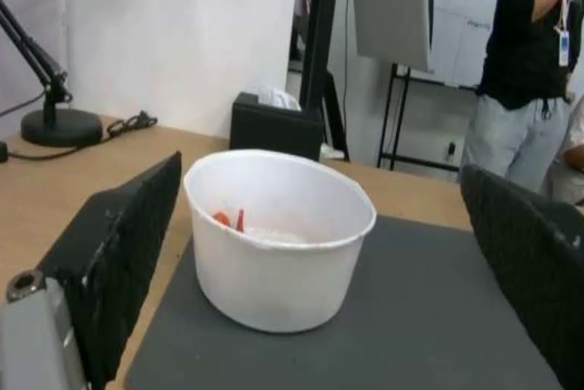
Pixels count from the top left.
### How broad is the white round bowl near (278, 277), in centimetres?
18.4 centimetres

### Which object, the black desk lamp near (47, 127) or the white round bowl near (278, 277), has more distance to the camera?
the black desk lamp

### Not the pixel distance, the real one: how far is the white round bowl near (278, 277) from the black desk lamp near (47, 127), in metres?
0.603 metres

